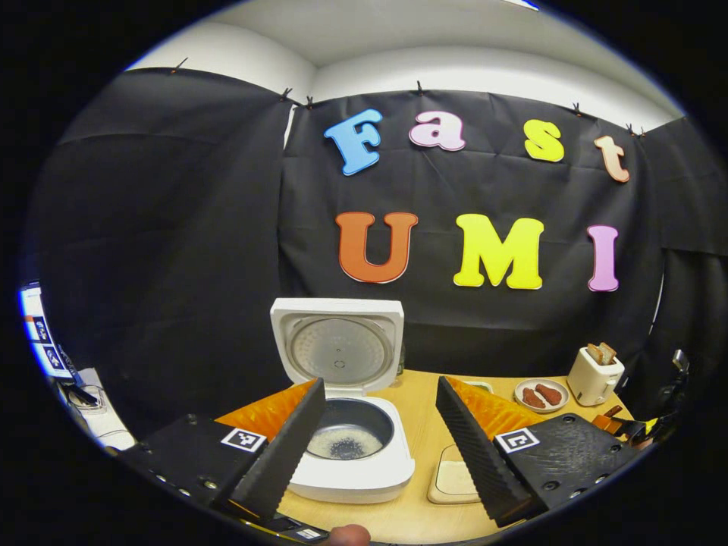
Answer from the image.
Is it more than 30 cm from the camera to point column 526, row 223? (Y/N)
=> Y
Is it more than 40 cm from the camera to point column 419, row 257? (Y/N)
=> Y
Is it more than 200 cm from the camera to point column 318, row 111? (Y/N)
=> N
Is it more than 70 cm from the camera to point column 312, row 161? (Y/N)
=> Y
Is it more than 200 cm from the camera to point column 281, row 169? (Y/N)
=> N
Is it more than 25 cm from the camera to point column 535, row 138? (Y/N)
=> Y
